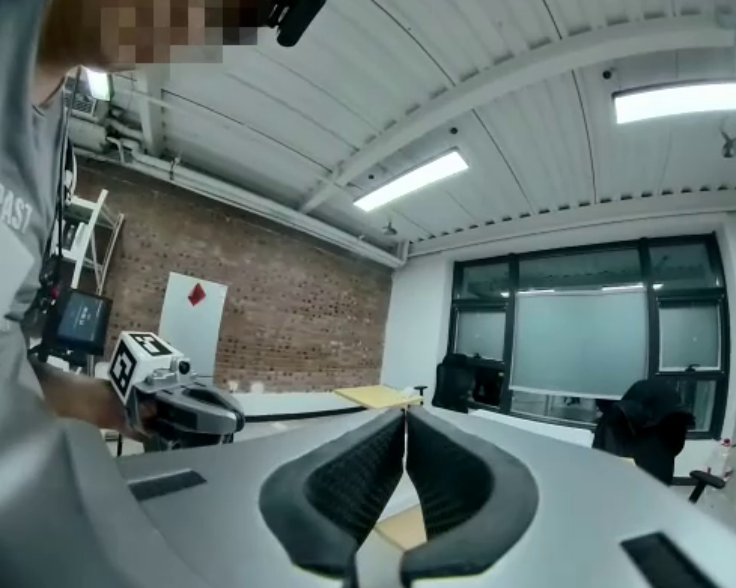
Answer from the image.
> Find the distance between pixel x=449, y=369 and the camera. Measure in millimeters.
2772 mm
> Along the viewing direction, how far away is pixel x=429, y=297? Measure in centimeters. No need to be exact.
356 cm
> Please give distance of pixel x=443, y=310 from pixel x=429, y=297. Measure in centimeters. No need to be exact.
34 cm
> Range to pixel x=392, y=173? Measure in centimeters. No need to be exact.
227 cm
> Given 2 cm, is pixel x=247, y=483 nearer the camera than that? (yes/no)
no
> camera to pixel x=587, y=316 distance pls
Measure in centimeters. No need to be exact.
198 cm
